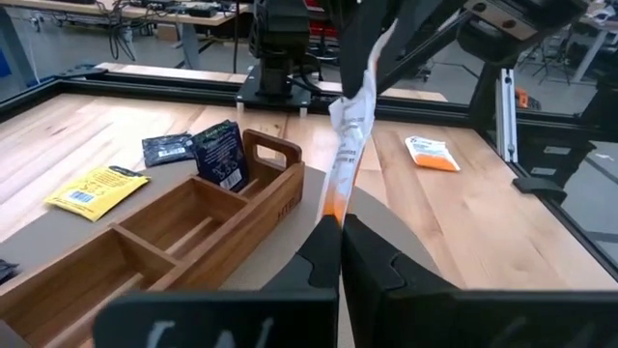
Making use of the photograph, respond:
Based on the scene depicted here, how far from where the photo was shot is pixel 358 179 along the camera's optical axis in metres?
0.390

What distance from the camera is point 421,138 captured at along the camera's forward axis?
0.488 meters

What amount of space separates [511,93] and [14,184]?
663 millimetres

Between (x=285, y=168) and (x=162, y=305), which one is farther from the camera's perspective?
(x=285, y=168)

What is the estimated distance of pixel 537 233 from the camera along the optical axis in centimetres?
33.7

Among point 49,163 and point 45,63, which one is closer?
point 49,163

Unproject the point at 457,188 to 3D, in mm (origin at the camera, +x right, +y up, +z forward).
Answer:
(185, -14, 396)

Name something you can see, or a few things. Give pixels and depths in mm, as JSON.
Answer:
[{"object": "dark blue packet", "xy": [221, 154], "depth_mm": 300}, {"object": "wooden box", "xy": [198, 227], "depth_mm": 284}]

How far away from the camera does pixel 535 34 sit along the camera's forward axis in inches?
6.61

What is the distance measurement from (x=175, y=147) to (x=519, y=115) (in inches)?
23.15

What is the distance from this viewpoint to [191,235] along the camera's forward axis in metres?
0.276

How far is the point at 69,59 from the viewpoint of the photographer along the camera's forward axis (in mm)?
2796

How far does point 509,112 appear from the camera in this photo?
48.2 cm

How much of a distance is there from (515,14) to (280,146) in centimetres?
21.2

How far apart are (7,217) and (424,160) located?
468 millimetres

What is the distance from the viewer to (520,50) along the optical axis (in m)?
0.182

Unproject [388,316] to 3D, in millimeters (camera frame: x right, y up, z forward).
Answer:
(14, -26, 59)

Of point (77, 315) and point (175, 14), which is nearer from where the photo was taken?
point (77, 315)
